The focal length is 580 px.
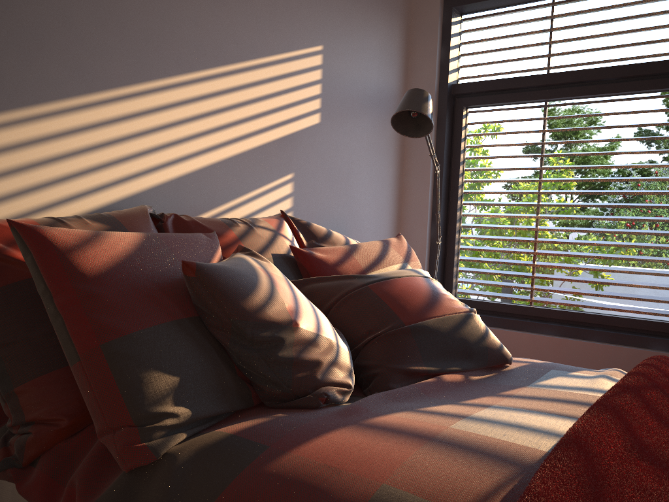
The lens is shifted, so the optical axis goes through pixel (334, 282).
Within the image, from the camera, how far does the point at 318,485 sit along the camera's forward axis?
42.6 inches

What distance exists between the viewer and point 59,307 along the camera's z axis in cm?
128

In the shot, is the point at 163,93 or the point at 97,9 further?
the point at 163,93

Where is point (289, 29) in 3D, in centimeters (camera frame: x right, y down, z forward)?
(-21, -117, 267)

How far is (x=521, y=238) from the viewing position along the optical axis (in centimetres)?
342

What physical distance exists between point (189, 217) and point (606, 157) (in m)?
2.31

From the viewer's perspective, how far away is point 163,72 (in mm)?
2134

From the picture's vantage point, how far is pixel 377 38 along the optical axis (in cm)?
327

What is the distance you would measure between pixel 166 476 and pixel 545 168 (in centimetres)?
283

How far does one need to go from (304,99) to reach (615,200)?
1.75 metres

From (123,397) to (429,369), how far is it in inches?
35.7

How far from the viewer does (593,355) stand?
306 centimetres

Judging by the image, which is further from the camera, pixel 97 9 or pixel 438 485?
pixel 97 9

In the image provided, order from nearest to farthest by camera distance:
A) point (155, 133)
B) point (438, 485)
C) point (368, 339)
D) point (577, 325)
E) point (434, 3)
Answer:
point (438, 485) → point (368, 339) → point (155, 133) → point (577, 325) → point (434, 3)

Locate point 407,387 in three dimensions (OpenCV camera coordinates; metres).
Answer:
(0.20, 0.29, 1.62)

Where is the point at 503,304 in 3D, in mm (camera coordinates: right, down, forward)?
(1010, 128, 3458)

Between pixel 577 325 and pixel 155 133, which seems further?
pixel 577 325

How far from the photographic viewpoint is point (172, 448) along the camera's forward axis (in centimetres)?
127

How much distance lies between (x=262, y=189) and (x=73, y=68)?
0.96 metres

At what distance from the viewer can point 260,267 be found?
1.73 m

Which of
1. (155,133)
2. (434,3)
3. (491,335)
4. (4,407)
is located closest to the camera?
(4,407)

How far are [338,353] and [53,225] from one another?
86 centimetres

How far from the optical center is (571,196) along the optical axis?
10.6 ft
